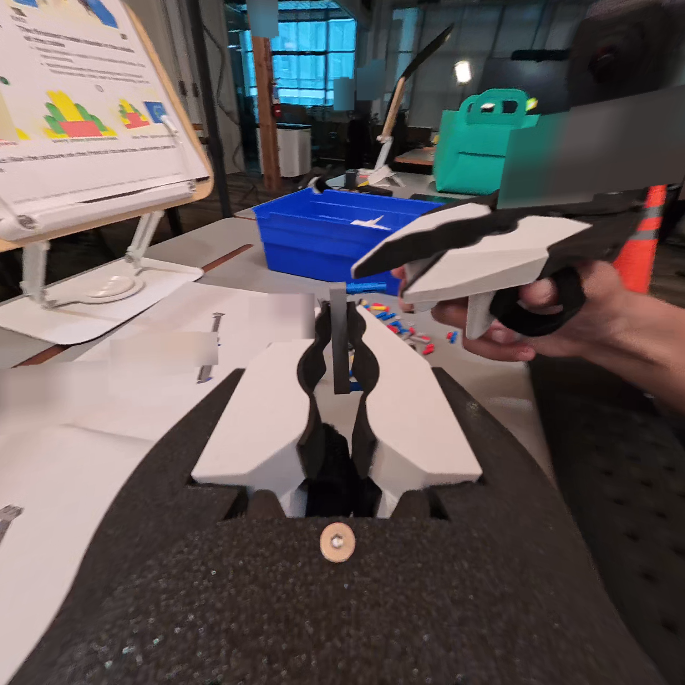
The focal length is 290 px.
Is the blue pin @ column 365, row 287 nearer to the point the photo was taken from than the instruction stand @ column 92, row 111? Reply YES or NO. YES
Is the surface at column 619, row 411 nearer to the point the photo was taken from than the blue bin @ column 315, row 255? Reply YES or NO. YES
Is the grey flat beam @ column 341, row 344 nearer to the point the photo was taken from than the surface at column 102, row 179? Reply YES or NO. YES
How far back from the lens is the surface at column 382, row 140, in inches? 52.5 in
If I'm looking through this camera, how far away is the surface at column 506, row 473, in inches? 2.5 in
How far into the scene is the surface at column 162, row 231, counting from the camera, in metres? 2.613 m
